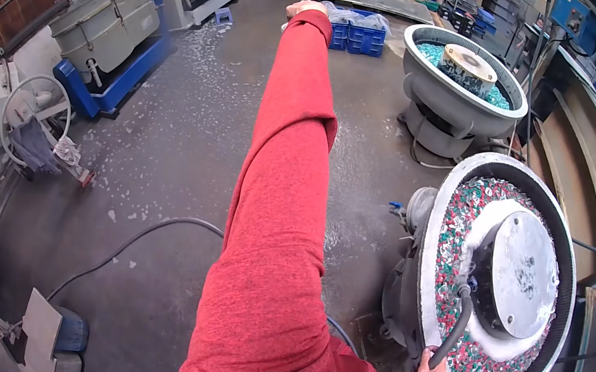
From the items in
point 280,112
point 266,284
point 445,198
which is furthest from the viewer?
point 445,198

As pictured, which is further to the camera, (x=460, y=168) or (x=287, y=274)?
(x=460, y=168)

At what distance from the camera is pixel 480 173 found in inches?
31.19

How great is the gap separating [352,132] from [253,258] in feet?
6.40

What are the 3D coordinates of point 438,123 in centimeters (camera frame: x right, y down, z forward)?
(105.1, -45.1, 160.9)

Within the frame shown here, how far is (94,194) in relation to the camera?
1589mm

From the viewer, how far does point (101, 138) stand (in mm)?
1971

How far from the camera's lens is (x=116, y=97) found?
2.12m

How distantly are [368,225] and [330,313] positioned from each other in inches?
23.82

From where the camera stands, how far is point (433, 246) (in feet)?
2.04

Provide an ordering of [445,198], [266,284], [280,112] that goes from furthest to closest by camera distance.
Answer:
[445,198]
[280,112]
[266,284]

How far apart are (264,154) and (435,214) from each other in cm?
64.5

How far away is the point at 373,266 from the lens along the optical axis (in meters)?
1.47

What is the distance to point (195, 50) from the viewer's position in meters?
2.77

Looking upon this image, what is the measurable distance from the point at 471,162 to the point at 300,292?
0.92 m

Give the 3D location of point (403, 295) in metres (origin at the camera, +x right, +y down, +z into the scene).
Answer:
(0.355, 0.359, 0.726)

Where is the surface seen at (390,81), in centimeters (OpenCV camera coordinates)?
(102.7, -111.7, 243.7)

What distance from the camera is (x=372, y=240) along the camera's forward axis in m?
1.54

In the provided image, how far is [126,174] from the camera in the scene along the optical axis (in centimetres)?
173.1

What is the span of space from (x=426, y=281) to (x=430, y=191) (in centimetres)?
55.5

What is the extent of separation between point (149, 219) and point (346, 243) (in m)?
1.37

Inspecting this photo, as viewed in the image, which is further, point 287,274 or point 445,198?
point 445,198
